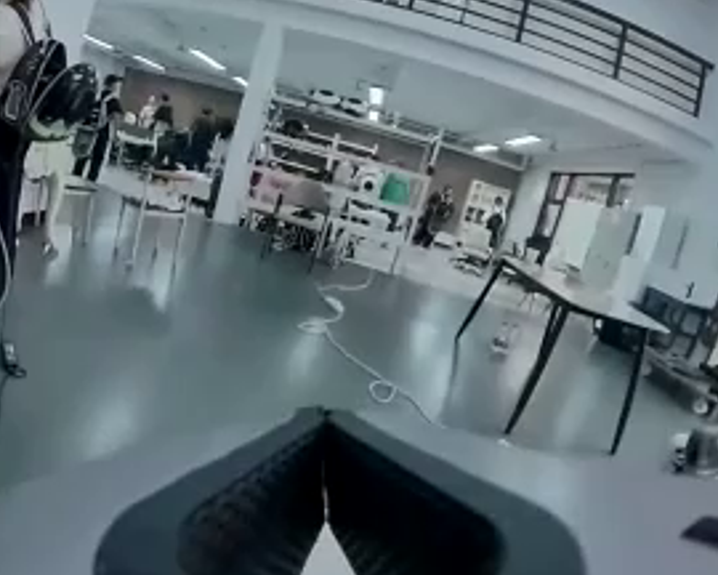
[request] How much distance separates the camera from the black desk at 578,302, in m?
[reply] 1.955 m
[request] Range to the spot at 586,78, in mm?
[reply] 3684 mm
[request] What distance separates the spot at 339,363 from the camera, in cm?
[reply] 229.5 cm
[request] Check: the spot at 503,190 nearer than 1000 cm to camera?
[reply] Yes
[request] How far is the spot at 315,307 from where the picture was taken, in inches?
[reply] 117.4 in
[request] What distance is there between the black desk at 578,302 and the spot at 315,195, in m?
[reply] 2.669 m
